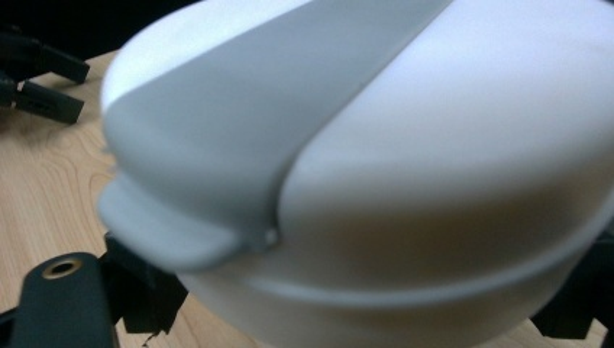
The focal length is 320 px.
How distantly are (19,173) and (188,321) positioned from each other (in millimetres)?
192

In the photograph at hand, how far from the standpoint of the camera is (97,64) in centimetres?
37.9

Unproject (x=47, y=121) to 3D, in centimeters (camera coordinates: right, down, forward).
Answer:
(-23.4, -4.7, 28.2)

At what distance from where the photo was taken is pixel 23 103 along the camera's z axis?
0.247 m

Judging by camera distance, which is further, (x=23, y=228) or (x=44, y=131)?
(x=44, y=131)

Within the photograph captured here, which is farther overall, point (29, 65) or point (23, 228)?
point (29, 65)

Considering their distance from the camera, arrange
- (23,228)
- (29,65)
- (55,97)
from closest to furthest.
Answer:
(23,228), (55,97), (29,65)

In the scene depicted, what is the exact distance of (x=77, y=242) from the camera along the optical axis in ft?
0.565

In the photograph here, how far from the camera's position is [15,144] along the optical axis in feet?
0.836

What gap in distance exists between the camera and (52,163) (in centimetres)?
23.1

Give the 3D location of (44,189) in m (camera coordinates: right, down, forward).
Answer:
(-0.176, 0.010, 0.209)

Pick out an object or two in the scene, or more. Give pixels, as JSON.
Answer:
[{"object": "container", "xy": [406, 174]}]

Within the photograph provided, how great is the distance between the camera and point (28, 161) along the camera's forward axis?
0.770ft

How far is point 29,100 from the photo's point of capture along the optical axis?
24.7 centimetres

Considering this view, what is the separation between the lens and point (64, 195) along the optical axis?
203 millimetres

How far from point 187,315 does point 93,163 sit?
15.4 centimetres

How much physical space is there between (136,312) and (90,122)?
0.265 meters
